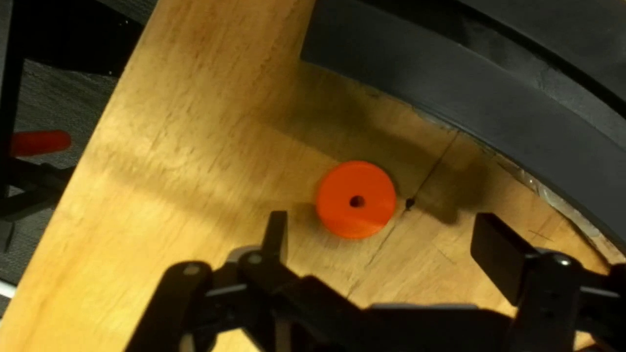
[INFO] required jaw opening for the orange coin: 3.7 cm
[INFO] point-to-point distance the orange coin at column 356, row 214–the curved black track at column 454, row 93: 6.8 cm
